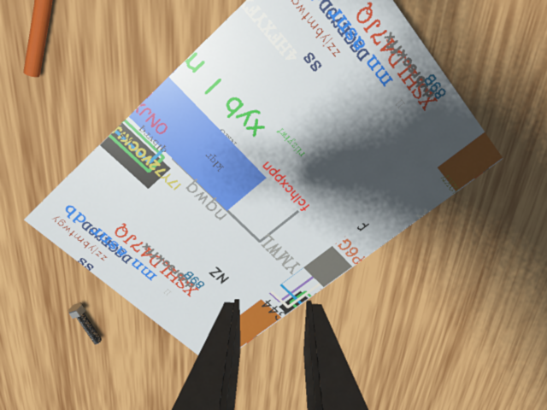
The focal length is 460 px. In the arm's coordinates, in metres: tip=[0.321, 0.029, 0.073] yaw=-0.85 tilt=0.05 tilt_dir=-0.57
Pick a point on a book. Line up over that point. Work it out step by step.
Book: at (268, 165)
Where the gripper would land: (265, 181)
Error right in the image ~ 0.002 m
Error up in the image ~ 0.008 m
Image right, in the arm's axes = (cos(yaw), sin(yaw)) = (cos(-0.85), sin(-0.85)) = (0.660, -0.751)
Image up, in the arm's axes = (-sin(yaw), cos(yaw)) = (0.751, 0.660)
Move = error right * image right + error up * image up = 0.002 * (0.660, -0.751) + 0.008 * (0.751, 0.660) = (0.007, 0.004) m
Goal = tip + move = (0.321, 0.029) + (0.007, 0.004) = (0.328, 0.033) m
Distance to move = sqrt(0.007**2 + 0.004**2) = 0.008 m
Lined up to begin with (within 0.02 m)? 0.008 < 0.02, so yes
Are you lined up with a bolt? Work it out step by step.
Bolt: at (85, 322)
Where the gripper would land: (265, 181)
Error right in the image ~ -0.100 m
Error up in the image ~ -0.092 m
Image right, in the arm's axes = (cos(yaw), sin(yaw)) = (cos(-0.85), sin(-0.85)) = (0.660, -0.751)
Image up, in the arm's axes = (-sin(yaw), cos(yaw)) = (0.751, 0.660)
Move = error right * image right + error up * image up = -0.100 * (0.660, -0.751) + (-0.092) * (0.751, 0.660) = (-0.135, 0.014) m
Goal = tip + move = (0.321, 0.029) + (-0.135, 0.014) = (0.186, 0.043) m
Distance to move = sqrt((-0.135)**2 + 0.014**2) = 0.136 m
Lined up (within 0.02 m)? 0.136 >= 0.02, so no
